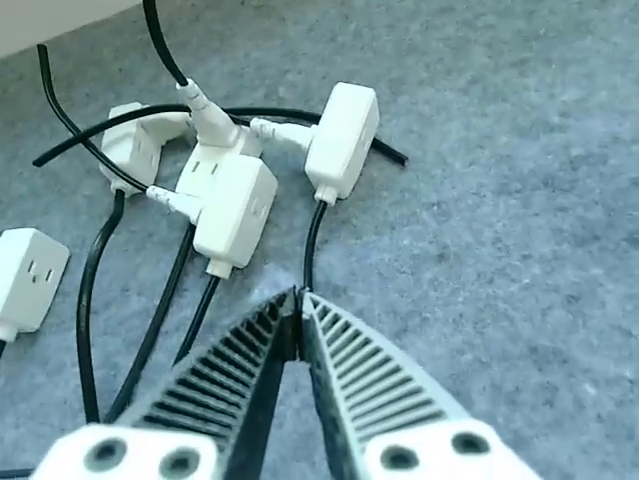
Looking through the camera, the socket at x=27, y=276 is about nine inches away.
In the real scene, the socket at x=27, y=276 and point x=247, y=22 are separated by nine inches, point to point.
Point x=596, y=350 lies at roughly six inches from the camera.
